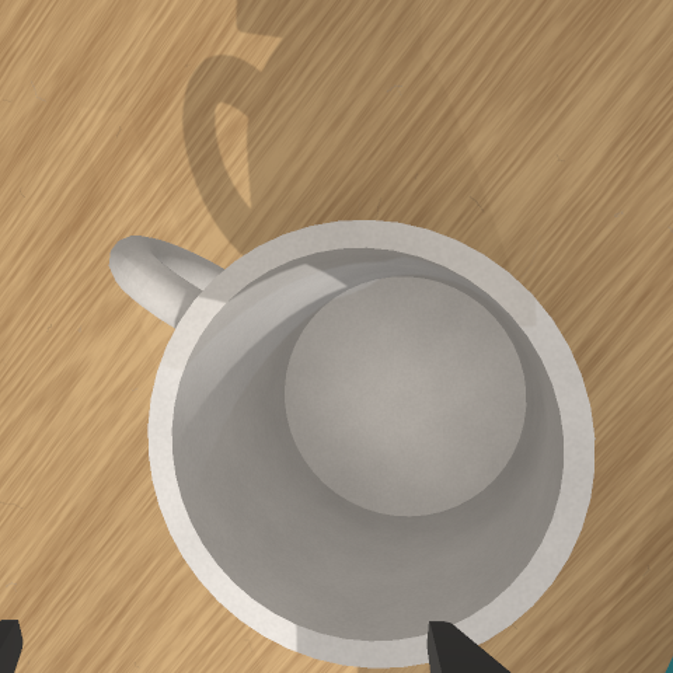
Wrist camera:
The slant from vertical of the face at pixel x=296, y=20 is 90 degrees.
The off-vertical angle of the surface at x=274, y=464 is 2 degrees.
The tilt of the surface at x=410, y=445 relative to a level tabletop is 0 degrees.
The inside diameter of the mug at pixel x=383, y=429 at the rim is 72 millimeters.
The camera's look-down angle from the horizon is 79 degrees.
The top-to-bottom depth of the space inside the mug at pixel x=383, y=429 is 79 millimeters.
